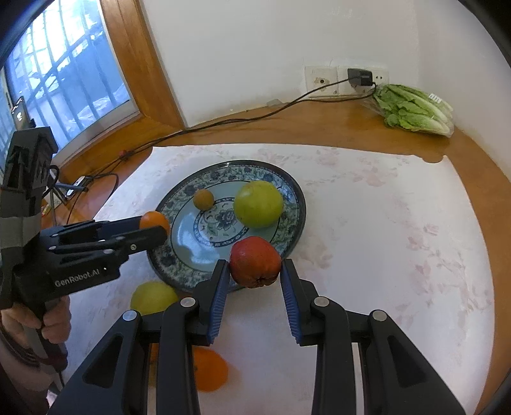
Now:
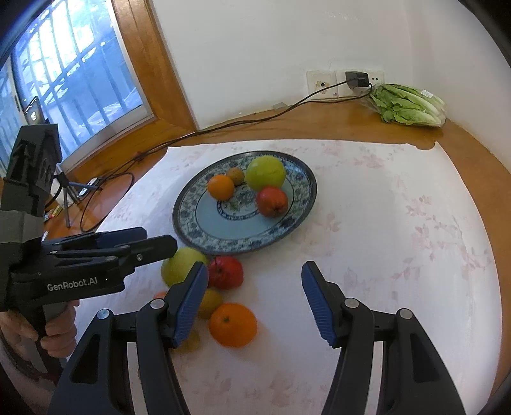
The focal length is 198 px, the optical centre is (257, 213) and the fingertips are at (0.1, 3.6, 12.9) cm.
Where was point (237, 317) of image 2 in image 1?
[208, 363]
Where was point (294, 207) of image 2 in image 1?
[278, 236]
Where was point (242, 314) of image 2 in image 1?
[214, 360]
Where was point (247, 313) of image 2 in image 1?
[218, 361]
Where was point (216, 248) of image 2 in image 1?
[189, 282]
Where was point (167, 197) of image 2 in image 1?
[146, 207]
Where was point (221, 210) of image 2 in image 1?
[197, 232]
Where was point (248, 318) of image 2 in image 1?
[220, 362]
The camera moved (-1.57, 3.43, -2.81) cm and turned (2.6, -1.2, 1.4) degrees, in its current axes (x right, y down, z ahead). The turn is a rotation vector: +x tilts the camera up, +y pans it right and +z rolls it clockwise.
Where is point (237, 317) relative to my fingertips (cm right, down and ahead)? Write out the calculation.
In image 1: (208, 363)
Lens distortion: too large to triangulate
Depth by eye ≈ 12.3 cm
Right of the camera ≈ -1.4 cm
Down from the camera ≈ 7.2 cm
Offset = (right, down, depth) − fingertips = (-1.4, 7.2, 12.3) − (0.1, 3.6, 12.9) = (-1.5, 3.6, -0.6) cm
Would closing now pinch that exact spot? no
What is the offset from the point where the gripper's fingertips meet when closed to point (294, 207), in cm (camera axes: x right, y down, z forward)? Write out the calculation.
In image 1: (278, 236)
Lens distortion: small
With the camera's turn undone = (278, 236) rotated by (-2.6, 1.2, -1.4) degrees = (283, 245)
Disparity in y = 245 − 207 = 38 px
Pixels from centre = 245 − 213 = 32 px
Depth = (focal length × move down − pixels from centre × move ahead) / disparity = (198 × 3.43 − 32 × (-2.81)) / 38 = (679.14 − (-89.92)) / 38 = 769.06 / 38 = 20.2 cm
Right of the camera = (x − centre x) × depth / focal length = (294 − 257) × 20.2 / 198 = 3.8 cm
Down from the camera = (y − centre y) × depth / focal length = (207 − 213) × 20.2 / 198 = -0.6 cm
Offset = (right, down, depth) − fingertips = (3.8, -0.6, 20.2) − (0.1, 3.6, 12.9) = (3.7, -4.2, 7.3) cm
Would closing now pinch that exact spot? no
